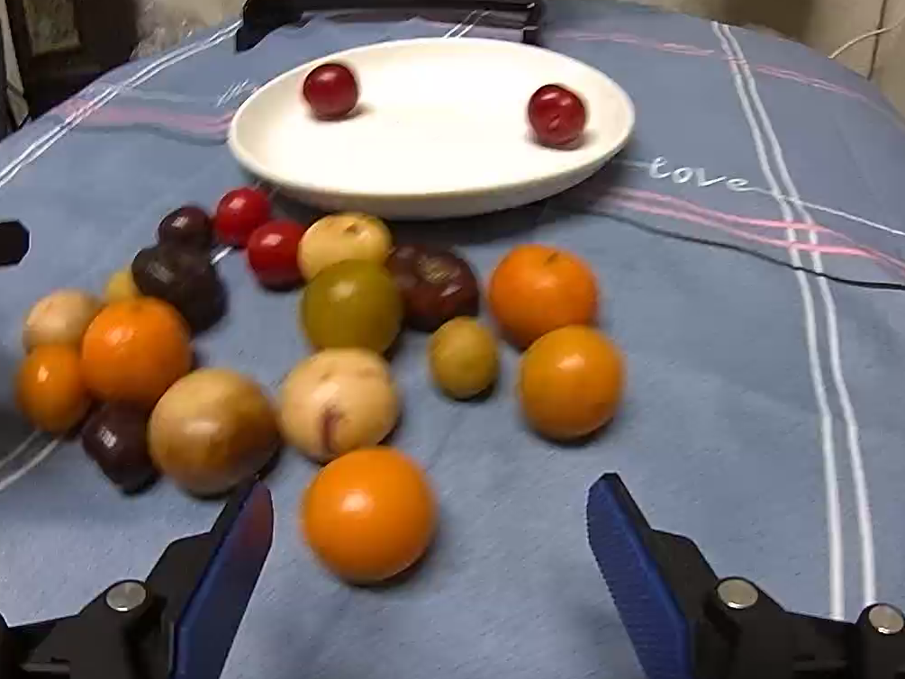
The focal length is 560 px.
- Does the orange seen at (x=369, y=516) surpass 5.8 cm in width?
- no
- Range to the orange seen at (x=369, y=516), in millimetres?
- 138 mm
